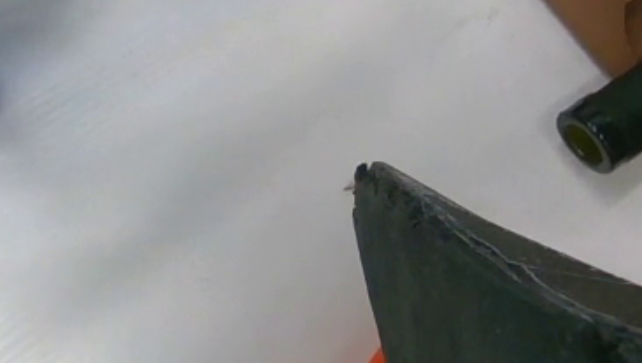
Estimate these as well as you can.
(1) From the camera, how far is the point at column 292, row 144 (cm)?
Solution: 34.3 cm
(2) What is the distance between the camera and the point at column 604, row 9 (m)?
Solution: 0.350 m
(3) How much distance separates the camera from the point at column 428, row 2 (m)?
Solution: 0.369 m
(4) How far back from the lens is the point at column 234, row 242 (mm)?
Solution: 329 mm
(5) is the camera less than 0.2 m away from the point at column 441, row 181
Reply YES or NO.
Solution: NO
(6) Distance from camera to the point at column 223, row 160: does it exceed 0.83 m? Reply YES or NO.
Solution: NO
